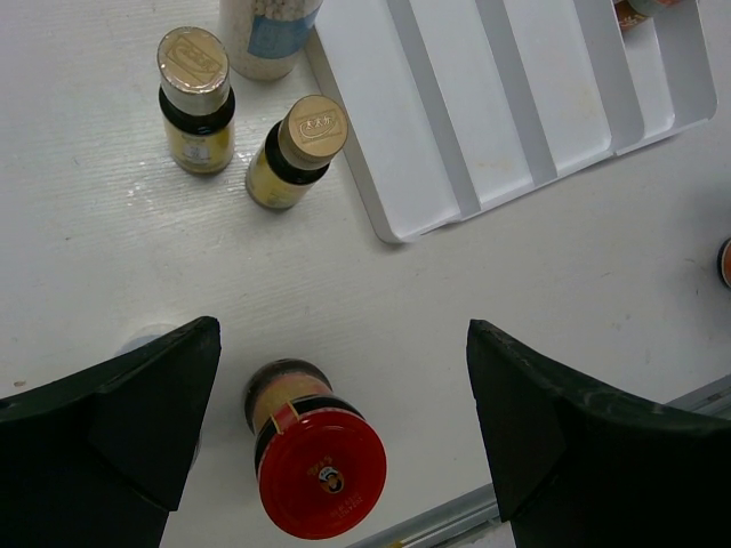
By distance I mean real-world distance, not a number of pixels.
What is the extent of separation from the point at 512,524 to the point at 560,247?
36.5 centimetres

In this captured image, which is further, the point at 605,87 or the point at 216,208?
the point at 605,87

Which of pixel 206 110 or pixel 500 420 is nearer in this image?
pixel 500 420

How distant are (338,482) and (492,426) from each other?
13.2 centimetres

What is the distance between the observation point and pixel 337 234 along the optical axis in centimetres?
35.7

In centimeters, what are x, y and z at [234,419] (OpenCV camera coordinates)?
(-9.3, 10.7, 34.0)

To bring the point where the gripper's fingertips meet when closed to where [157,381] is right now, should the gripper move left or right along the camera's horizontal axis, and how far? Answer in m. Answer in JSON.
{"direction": "left", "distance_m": 0.042}

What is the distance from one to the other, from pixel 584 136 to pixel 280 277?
315 mm

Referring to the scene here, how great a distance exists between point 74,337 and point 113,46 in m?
0.201

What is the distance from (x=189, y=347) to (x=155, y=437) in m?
0.027

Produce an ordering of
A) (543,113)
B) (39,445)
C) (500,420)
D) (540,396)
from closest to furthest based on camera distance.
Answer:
(39,445), (540,396), (500,420), (543,113)

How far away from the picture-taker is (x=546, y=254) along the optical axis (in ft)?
1.372

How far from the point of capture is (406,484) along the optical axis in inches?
15.19

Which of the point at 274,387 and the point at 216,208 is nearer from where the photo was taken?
the point at 274,387

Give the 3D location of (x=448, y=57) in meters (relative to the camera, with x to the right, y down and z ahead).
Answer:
(0.077, -0.186, 0.375)

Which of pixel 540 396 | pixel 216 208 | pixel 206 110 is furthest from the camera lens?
pixel 216 208

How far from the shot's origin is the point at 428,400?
389 mm

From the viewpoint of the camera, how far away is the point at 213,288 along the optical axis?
0.331m

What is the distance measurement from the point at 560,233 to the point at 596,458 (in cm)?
39.4

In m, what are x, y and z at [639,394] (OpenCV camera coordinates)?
(0.294, 0.121, 0.462)

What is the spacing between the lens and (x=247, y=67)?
314mm

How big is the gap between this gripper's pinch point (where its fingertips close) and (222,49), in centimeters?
12.7

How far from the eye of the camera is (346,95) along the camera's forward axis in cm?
35.2

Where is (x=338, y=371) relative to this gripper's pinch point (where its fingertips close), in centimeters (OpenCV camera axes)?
(-0.9, 5.9, 21.3)

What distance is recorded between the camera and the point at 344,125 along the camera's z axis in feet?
0.660

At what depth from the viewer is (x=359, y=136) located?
14.01 inches

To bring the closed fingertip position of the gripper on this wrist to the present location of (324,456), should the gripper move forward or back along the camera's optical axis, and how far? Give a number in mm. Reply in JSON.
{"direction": "forward", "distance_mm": 73}
